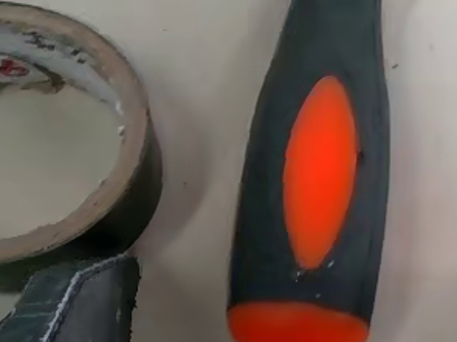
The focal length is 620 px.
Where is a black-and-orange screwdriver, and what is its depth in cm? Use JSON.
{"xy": [313, 194], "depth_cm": 10.1}
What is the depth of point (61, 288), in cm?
7.5
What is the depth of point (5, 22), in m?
0.108
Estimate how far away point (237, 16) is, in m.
0.134
